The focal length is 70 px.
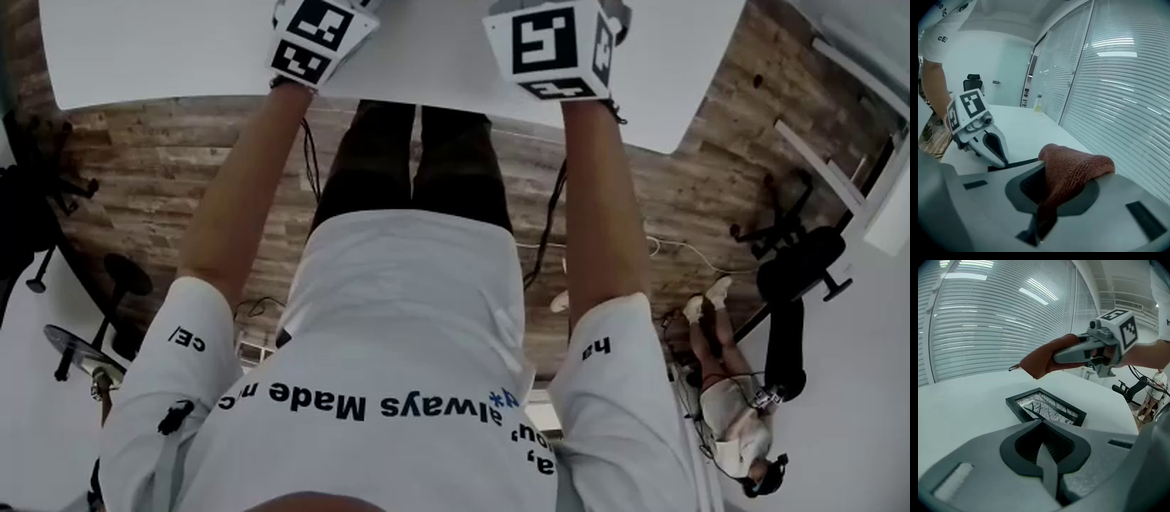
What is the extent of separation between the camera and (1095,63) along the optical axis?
309 millimetres

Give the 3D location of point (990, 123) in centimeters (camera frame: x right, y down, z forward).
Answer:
(-14.4, -0.5, 18.3)

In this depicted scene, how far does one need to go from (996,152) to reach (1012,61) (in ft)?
8.007

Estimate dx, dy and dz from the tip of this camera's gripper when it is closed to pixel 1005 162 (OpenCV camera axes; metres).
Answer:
(-0.106, 0.039, 0.064)

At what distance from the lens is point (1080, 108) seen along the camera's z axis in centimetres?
44.3

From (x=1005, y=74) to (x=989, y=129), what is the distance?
2.286m

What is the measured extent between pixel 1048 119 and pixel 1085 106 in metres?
0.330

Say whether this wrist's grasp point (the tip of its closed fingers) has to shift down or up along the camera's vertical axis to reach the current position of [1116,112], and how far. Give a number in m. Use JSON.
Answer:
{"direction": "up", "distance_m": 0.117}

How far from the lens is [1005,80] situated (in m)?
1.794

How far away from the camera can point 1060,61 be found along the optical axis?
23.76 inches

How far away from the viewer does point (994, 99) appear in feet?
6.314

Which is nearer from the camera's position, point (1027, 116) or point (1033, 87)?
point (1027, 116)

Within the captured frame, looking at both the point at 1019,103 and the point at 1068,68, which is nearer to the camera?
the point at 1068,68

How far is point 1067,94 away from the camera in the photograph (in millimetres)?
506

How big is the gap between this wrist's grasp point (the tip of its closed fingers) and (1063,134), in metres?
0.363

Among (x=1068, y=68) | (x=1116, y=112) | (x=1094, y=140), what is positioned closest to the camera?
(x=1116, y=112)

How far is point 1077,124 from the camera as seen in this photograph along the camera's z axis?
1.520 feet

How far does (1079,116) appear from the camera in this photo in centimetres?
44.8

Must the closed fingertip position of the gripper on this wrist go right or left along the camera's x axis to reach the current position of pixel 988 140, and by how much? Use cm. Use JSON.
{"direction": "left", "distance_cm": 15.8}

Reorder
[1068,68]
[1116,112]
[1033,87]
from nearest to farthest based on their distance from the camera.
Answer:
[1116,112]
[1068,68]
[1033,87]

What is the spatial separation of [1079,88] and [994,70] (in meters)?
2.293

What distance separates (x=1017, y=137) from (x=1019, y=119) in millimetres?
213

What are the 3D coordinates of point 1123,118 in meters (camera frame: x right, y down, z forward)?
(0.344, -0.033, 0.218)

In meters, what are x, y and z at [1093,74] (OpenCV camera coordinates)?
(0.291, -0.321, 0.335)

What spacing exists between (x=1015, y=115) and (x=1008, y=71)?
6.444 ft

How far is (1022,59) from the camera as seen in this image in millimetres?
1658

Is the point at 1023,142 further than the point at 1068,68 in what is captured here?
No
